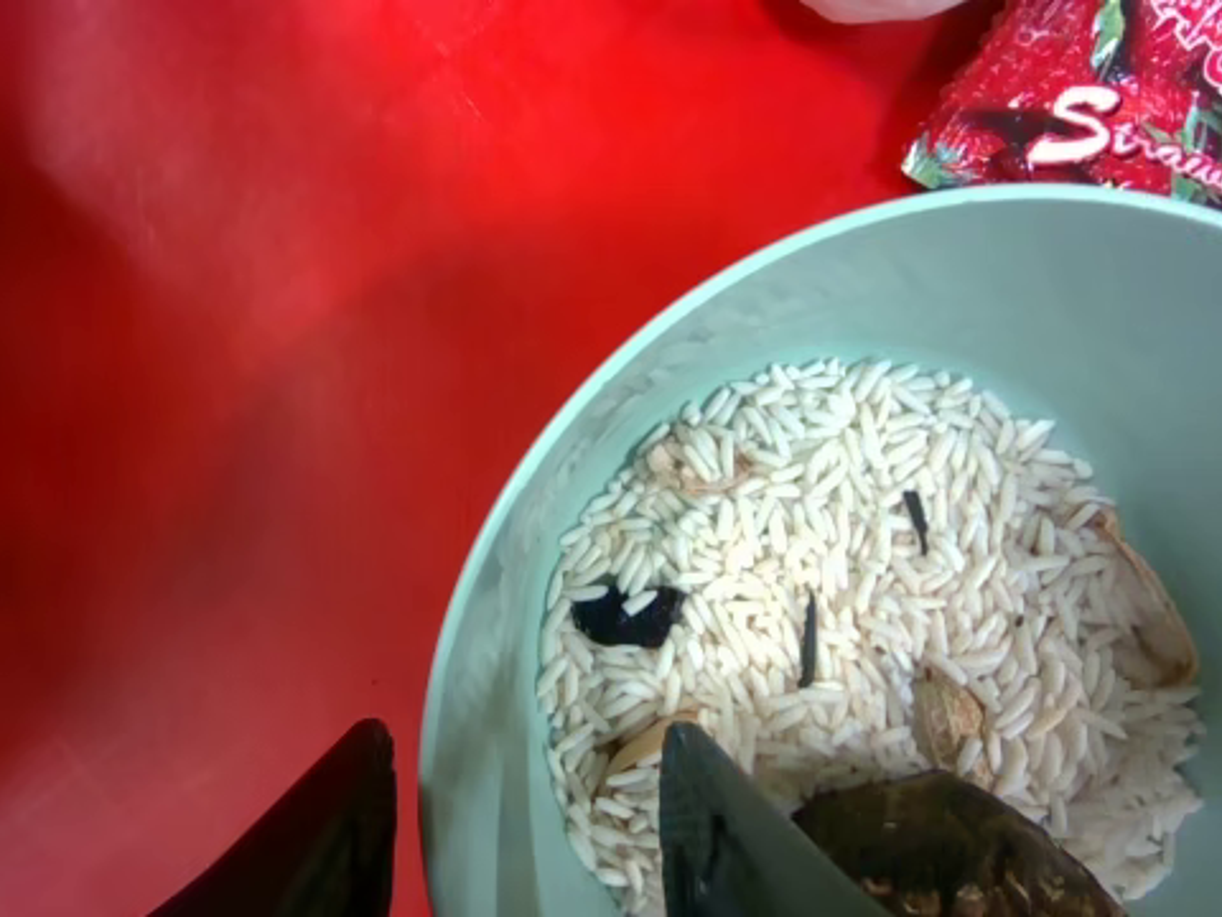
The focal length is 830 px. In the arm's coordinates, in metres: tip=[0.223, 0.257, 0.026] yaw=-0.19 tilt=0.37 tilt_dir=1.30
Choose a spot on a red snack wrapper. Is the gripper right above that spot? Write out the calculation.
Red snack wrapper: pixel (1172, 98)
Spot straight below the gripper: (523, 718)
Offset right in the picture ≈ 0.088 m
Offset up in the picture ≈ 0.082 m
Picture right, in the arm's axes = (cos(yaw), sin(yaw)) = (cos(-0.19), sin(-0.19)) = (0.982, -0.189)
Picture up, in the arm's axes = (-sin(yaw), cos(yaw)) = (0.189, 0.982)
Move = offset right × picture right + offset up × picture up = 0.088 × (0.982, -0.189) + 0.082 × (0.189, 0.982) = (0.102, 0.064) m
New position = tip + move = (0.223, 0.257) + (0.102, 0.064) = (0.325, 0.321) m
Length of the move = √(0.102² + 0.064²) = 0.120 m
Lined up (within 0.02 m)? 0.120 ≥ 0.02, so no
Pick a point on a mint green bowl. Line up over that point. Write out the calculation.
Mint green bowl: pixel (1141, 317)
Spot straight below the gripper: (523, 718)
Offset right in the picture ≈ 0.068 m
Offset up in the picture ≈ 0.051 m
Picture right, in the arm's axes = (cos(yaw), sin(yaw)) = (cos(-0.19), sin(-0.19)) = (0.982, -0.189)
Picture up, in the arm's axes = (-sin(yaw), cos(yaw)) = (0.189, 0.982)
Move = offset right × picture right + offset up × picture up = 0.068 × (0.982, -0.189) + 0.051 × (0.189, 0.982) = (0.076, 0.037) m
New position = tip + move = (0.223, 0.257) + (0.076, 0.037) = (0.299, 0.294) m
Length of the move = √(0.076² + 0.037²) = 0.085 m
Lined up before moving (within 0.02 m)? 0.085 ≥ 0.02, so no
